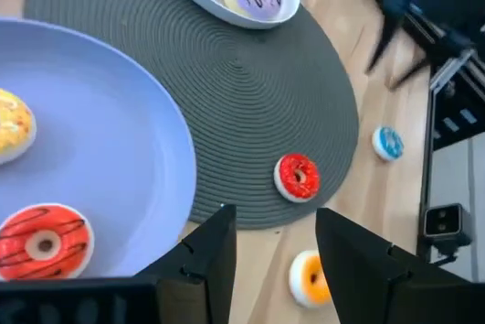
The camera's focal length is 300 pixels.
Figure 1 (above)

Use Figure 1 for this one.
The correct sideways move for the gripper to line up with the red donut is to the left.
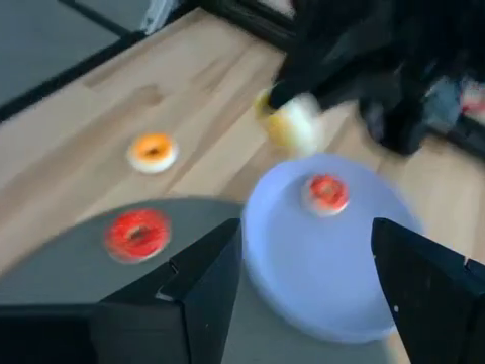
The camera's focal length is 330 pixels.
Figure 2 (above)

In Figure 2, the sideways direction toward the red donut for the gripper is right.
